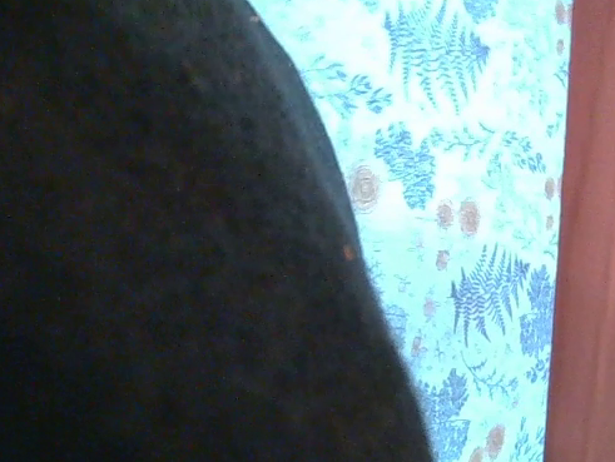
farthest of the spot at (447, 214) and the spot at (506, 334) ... spot at (506, 334)
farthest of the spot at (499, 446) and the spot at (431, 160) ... spot at (499, 446)
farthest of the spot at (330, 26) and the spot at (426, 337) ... spot at (426, 337)
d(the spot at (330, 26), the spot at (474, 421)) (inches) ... 14.9
